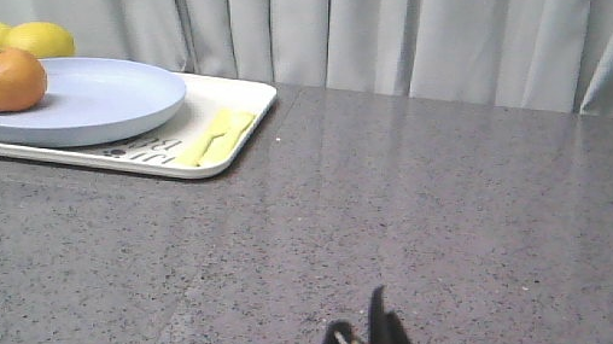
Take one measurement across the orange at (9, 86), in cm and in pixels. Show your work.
Physical size ≈ 6.1 cm
Opposite edges: (9, 47), (9, 110)
Apparent size = 110 - 47 = 63 px
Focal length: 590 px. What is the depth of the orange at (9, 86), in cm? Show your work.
Distance = focal length × physical size / apparent size = 590 × 6.1 / 63 = 57.1 cm
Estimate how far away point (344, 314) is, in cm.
37.4
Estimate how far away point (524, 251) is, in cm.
46.3
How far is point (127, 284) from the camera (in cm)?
38.1
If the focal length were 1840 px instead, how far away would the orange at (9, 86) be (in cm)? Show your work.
Distance = focal length × physical size / apparent size = 1840 × 6.1 / 63 = 178.2 cm
